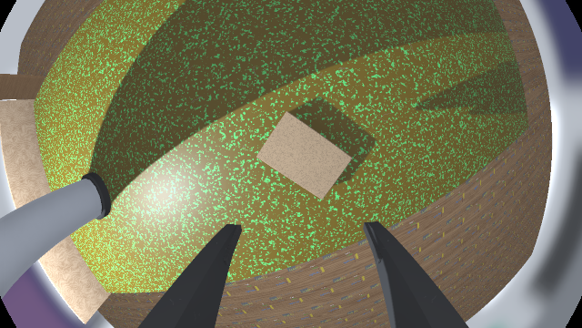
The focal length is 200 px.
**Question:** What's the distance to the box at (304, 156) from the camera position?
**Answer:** 0.212 m

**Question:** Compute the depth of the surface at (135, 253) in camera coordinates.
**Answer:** 0.276 m

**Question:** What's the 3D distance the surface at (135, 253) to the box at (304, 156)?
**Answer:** 0.374 m

